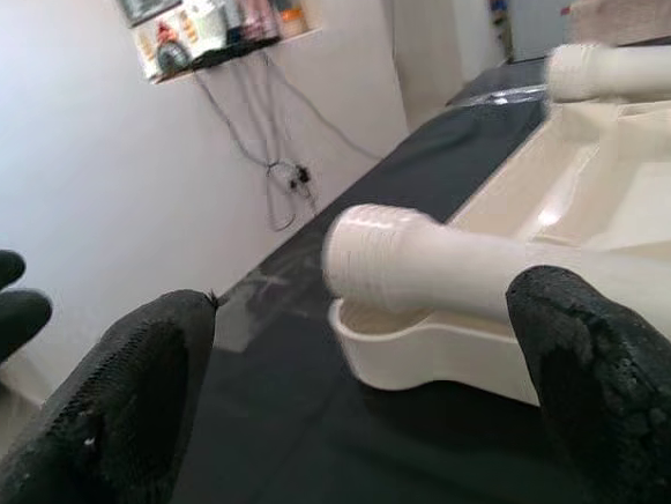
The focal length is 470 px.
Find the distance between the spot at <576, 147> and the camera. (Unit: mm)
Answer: 402 mm
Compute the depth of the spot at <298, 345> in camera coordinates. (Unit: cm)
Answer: 31.5 cm
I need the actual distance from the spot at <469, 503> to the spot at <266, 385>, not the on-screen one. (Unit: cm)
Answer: 14.1 cm
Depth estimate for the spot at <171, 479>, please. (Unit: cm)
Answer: 7.7 cm
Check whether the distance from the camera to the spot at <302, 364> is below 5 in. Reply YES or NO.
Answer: NO
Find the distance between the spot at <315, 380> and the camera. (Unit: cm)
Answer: 28.0 cm
